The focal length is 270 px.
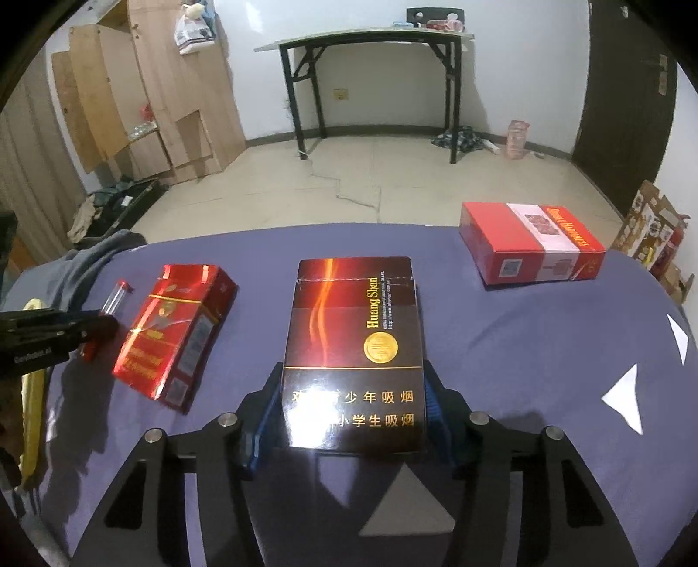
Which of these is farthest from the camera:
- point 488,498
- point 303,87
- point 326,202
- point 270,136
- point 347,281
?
point 270,136

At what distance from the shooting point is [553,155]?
143.7 centimetres

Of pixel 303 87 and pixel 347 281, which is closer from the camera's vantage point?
pixel 347 281

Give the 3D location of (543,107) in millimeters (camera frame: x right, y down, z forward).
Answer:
(1363, -1332, 1167)

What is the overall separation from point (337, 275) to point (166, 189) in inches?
82.26

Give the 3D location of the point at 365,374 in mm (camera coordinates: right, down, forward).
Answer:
(6, 28, 94)

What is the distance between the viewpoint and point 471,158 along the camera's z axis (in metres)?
1.38

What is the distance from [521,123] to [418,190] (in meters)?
0.94

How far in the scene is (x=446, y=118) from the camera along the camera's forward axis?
4.720ft

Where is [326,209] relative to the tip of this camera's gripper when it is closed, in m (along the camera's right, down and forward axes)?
(-0.100, -0.418, 1.010)

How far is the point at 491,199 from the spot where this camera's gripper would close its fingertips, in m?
1.31

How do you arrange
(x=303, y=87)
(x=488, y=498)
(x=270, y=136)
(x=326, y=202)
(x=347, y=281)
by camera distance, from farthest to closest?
1. (x=270, y=136)
2. (x=303, y=87)
3. (x=326, y=202)
4. (x=347, y=281)
5. (x=488, y=498)

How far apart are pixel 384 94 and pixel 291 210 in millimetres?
1103

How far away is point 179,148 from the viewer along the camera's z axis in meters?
1.33

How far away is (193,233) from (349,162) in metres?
0.92

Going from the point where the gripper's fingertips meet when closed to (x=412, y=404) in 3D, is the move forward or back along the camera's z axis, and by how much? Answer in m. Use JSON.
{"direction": "back", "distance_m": 0.043}

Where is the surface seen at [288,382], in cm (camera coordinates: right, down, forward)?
(-2.2, 3.2, 9.4)

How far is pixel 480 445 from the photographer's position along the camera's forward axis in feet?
0.20

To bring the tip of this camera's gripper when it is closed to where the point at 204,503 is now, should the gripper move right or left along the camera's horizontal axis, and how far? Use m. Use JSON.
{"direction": "left", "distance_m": 0.035}

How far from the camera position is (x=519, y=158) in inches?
54.40

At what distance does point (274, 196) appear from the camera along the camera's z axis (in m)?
1.25

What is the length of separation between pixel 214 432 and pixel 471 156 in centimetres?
180.0

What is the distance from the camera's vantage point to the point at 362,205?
113.3cm

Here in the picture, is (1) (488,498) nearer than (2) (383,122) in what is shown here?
Yes

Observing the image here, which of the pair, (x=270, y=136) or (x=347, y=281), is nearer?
(x=347, y=281)

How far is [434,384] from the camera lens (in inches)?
3.59

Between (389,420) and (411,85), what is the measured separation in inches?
76.17
